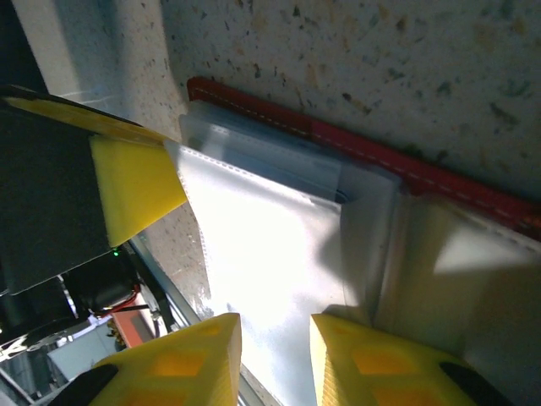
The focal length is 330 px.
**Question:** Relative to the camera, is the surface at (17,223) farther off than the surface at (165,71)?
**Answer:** no

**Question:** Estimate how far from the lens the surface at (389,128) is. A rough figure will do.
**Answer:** 6 centimetres

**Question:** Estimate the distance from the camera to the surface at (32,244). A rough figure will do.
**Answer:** 10 centimetres

